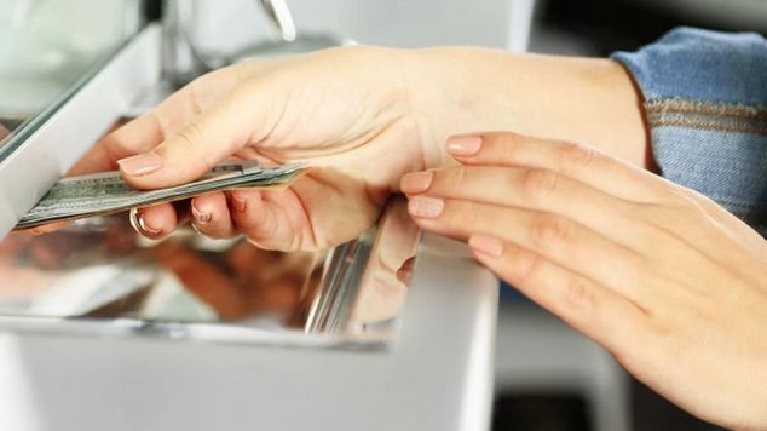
Query: At what distance from the camera does the spot at (667, 72) appear? Report lengths in centimetres.
Result: 87.7cm
Query: Is distance camera to the denim cuff smaller than 100cm? Return a boolean.
Result: True
Query: Distance of the money at (127, 197) from the lens? Report lengths in centimetres.
Result: 75.0cm
Query: Q: distance between the denim cuff at (719, 118) and the money at (127, 197)? Report lengths in centimetres.
Result: 29.0cm
Query: Between the spot at (563, 125) and the spot at (162, 338), which is at greater depth?
Result: The spot at (563, 125)
Query: Tell me how far into the scene the spot at (463, 145) sits, measured from the camera. Report lengths in centimetres.
Result: 77.4cm
